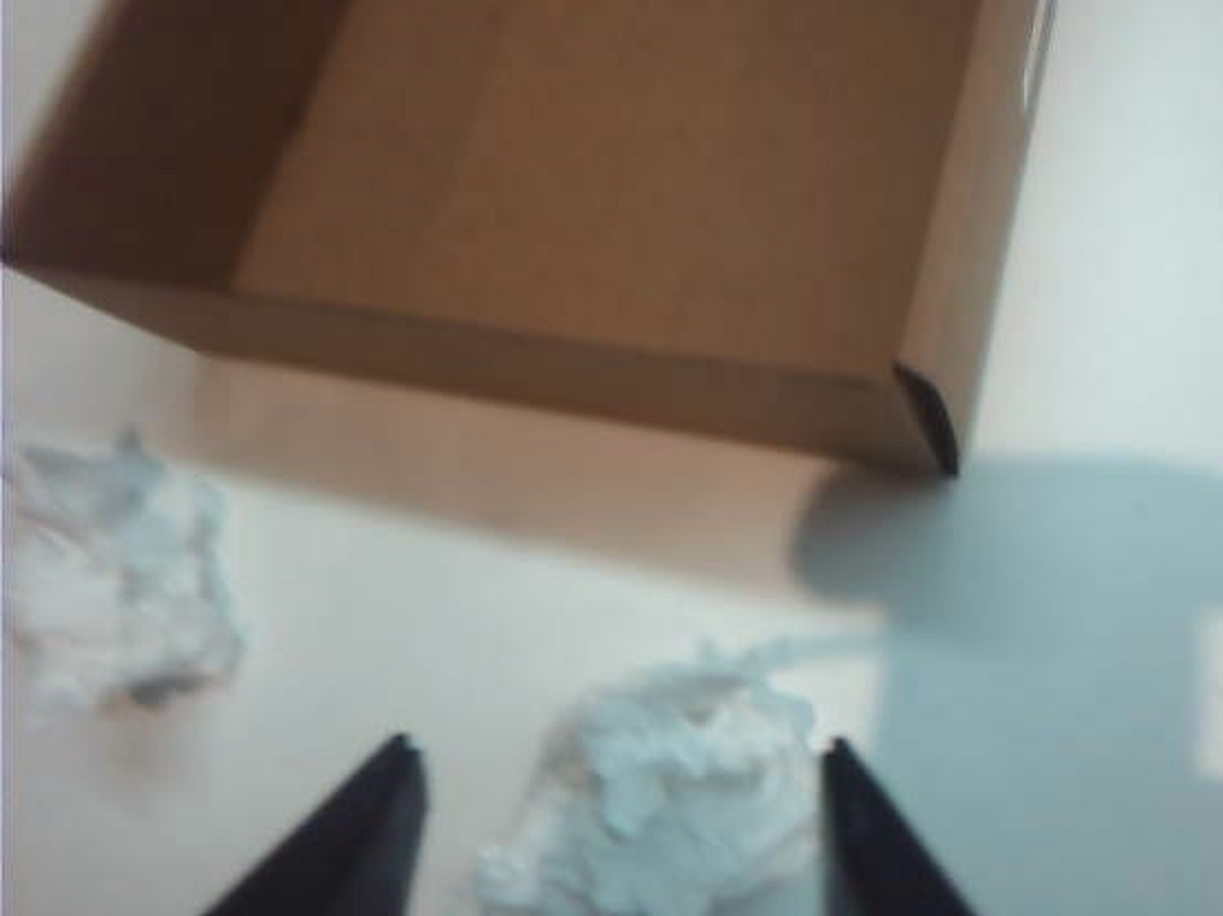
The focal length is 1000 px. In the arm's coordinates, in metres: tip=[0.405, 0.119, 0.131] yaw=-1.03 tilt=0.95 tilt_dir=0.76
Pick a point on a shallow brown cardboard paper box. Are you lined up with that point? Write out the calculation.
Shallow brown cardboard paper box: at (634, 137)
Going straight down, the gripper lands at: (828, 778)
Offset right in the picture ≈ -0.045 m
Offset up in the picture ≈ 0.145 m
Picture right, in the arm's axes = (cos(yaw), sin(yaw)) = (cos(-1.03), sin(-1.03)) = (0.515, -0.857)
Picture up, in the arm's axes = (-sin(yaw), cos(yaw)) = (0.857, 0.515)
Move = offset right × picture right + offset up × picture up = -0.045 × (0.515, -0.857) + 0.145 × (0.857, 0.515) = (0.101, 0.113) m
Goal = tip + move = (0.405, 0.119) + (0.101, 0.113) = (0.506, 0.232) m
Length of the move = √(0.101² + 0.113²) = 0.152 m
Lined up (within 0.02 m)? 0.152 ≥ 0.02, so no
